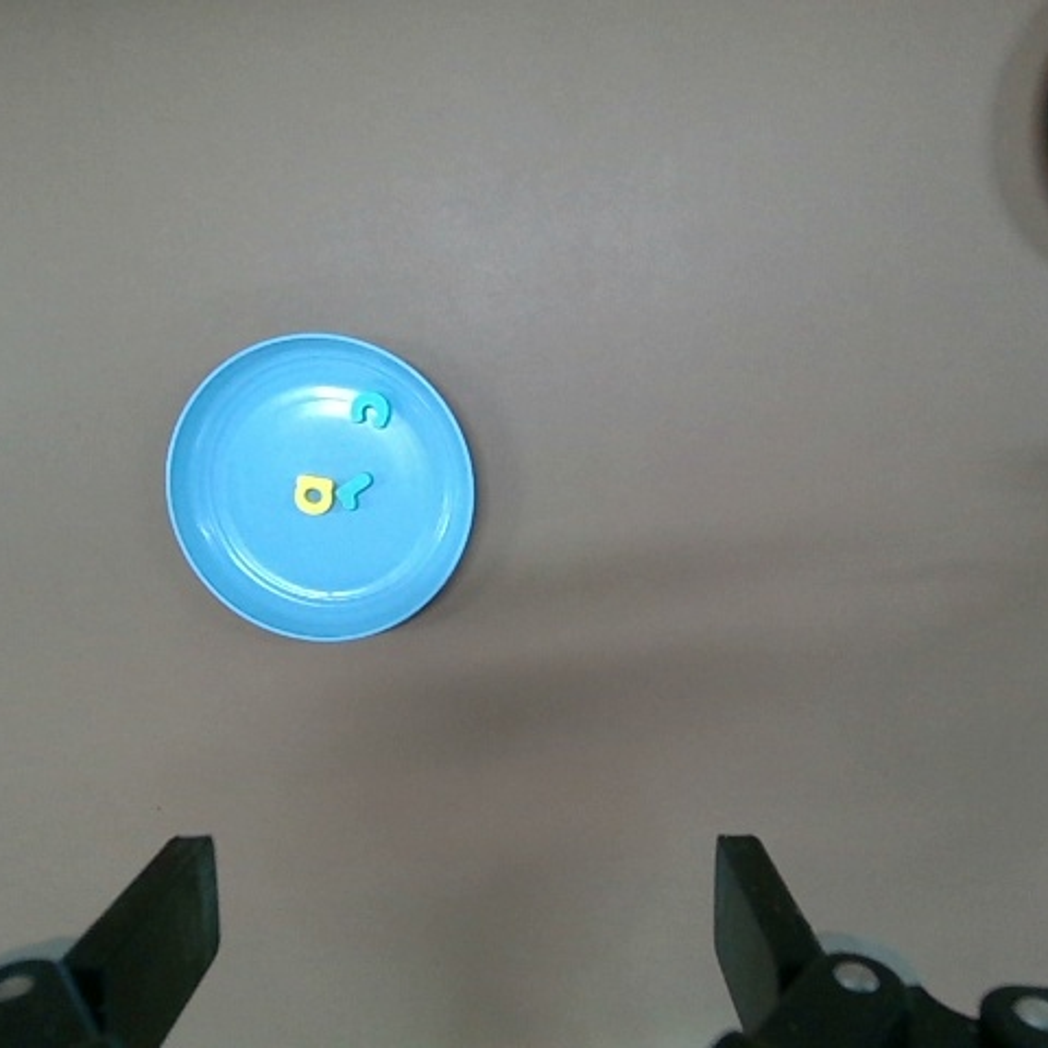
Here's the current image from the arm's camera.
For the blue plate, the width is 20 cm.
